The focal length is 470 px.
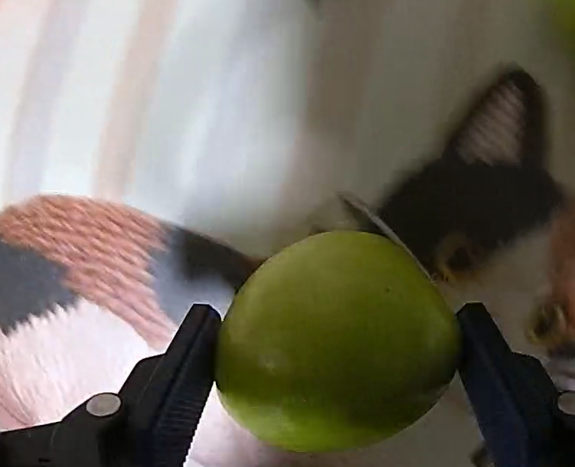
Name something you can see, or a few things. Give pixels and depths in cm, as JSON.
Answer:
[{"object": "green apple", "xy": [334, 360], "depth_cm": 9.2}]

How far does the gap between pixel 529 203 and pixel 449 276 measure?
0.114 ft

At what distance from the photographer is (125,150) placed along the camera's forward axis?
0.144 m

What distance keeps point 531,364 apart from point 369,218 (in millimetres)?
68

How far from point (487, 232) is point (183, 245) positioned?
9.5 centimetres

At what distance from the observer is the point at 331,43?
0.134 metres

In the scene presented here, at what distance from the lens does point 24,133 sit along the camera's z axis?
0.484 ft

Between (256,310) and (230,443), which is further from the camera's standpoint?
(230,443)

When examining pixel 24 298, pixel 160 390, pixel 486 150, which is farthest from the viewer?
pixel 24 298

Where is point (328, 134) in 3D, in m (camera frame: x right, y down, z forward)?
(0.012, -0.029, 0.137)

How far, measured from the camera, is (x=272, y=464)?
0.151 meters

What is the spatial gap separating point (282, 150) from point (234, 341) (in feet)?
0.204

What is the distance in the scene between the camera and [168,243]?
0.146 metres

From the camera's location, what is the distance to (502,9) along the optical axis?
127 mm

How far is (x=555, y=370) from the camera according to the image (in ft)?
0.455

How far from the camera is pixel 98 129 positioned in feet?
0.474

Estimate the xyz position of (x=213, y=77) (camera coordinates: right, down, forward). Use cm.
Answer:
(-2.3, -4.8, 13.9)
